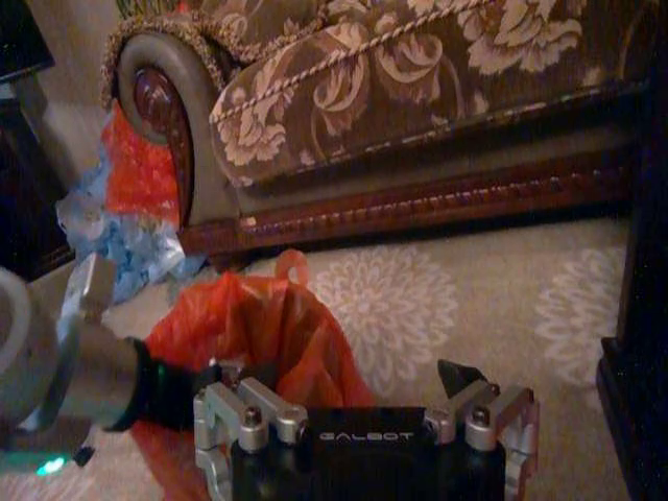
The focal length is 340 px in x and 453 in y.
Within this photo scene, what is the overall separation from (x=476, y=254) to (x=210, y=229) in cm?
81.5

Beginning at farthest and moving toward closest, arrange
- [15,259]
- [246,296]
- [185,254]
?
[15,259]
[185,254]
[246,296]

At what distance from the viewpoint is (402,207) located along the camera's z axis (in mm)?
892

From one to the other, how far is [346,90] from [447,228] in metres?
0.447

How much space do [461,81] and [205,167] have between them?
73.3 centimetres

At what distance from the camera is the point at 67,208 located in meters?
1.334

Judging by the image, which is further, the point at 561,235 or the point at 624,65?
the point at 561,235

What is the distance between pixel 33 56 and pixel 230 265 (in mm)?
1720

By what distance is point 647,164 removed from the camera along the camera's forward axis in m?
0.393

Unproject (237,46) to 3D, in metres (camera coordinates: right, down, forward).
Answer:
(-0.265, -0.420, 0.895)

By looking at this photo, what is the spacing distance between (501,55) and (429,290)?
0.412 meters

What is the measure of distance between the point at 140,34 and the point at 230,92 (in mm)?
297

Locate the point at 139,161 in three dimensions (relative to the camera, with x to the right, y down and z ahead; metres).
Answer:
(-0.746, -0.272, 1.268)

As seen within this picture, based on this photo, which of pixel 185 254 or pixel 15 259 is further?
pixel 15 259

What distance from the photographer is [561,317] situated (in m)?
0.670

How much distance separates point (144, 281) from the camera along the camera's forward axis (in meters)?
1.333

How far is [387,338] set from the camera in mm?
775

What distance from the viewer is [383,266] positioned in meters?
0.966

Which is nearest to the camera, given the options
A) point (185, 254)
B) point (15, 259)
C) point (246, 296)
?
point (246, 296)

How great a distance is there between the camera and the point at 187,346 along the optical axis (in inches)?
17.44

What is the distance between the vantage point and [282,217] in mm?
1017

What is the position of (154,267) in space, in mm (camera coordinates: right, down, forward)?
(-702, 29, 1299)
